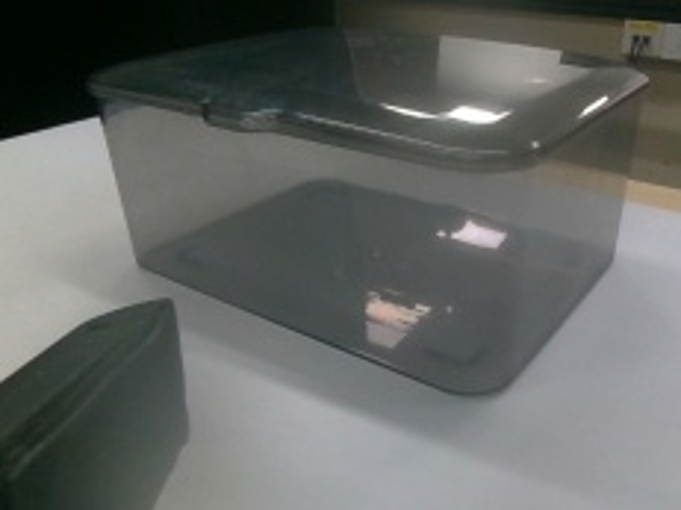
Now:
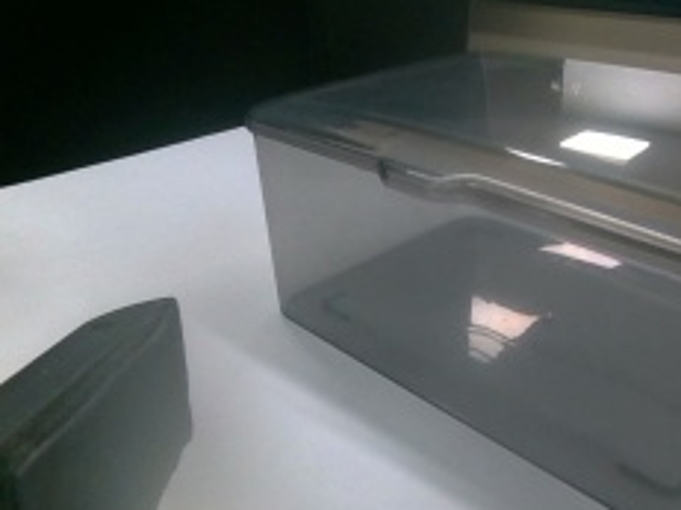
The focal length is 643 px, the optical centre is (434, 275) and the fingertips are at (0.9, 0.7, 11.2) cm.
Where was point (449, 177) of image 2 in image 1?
[259, 112]
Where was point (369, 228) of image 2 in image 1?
[215, 177]
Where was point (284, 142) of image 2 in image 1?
[123, 101]
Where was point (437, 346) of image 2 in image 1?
[284, 279]
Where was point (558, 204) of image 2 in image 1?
[347, 127]
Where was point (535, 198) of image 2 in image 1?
[328, 124]
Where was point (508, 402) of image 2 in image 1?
[343, 316]
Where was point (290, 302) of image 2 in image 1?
[147, 255]
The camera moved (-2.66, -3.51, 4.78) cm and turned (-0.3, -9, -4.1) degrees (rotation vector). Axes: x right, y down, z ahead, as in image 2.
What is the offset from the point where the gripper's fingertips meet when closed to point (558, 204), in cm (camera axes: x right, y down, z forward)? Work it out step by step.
In image 1: (347, 127)
Lens distortion: small
Corrected for the turn = (347, 127) rotated by (0.3, 9, 4.1) degrees = (459, 122)
Parallax in x = 459 - 558 = -99 px
Pixels from centre = 459 - 434 = 25 px
Depth = (focal length * move right - pixels from centre * move ahead) / parallax = (643 * (-2.66) - 25 * 4.78) / (-99) = (-1710.38 - 119.5) / (-99) = -1829.88 / (-99) = 18.5 cm
Right of the camera = (x - centre x) * depth / focal length = (558 - 434) * 18.5 / 643 = 3.6 cm
Down from the camera = (y - centre y) * depth / focal length = (204 - 275) * 18.5 / 643 = -2.0 cm
From the fingertips = (right, down, depth) - fingertips = (3.6, -2.0, 18.5) - (0.9, 0.7, 11.2) = (2.7, -2.7, 7.3) cm
If I closed now, would that point be between the fingertips? no
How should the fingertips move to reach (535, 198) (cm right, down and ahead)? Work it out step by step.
In image 1: (328, 124)
Lens distortion: small
Corrected for the turn = (328, 124) rotated by (0.3, 9, 4.1) degrees = (441, 119)
Parallax in x = 441 - 535 = -94 px
Pixels from centre = 441 - 434 = 7 px
Depth = (focal length * move right - pixels from centre * move ahead) / parallax = (643 * (-2.66) - 7 * 4.78) / (-94) = (-1710.38 - 33.46) / (-94) = -1743.84 / (-94) = 18.6 cm
Right of the camera = (x - centre x) * depth / focal length = (535 - 434) * 18.6 / 643 = 2.9 cm
Down from the camera = (y - centre y) * depth / focal length = (198 - 275) * 18.6 / 643 = -2.2 cm
From the fingertips = (right, down, depth) - fingertips = (2.9, -2.2, 18.6) - (0.9, 0.7, 11.2) = (2.0, -2.9, 7.4) cm
If I closed now, would that point be between the fingertips? no
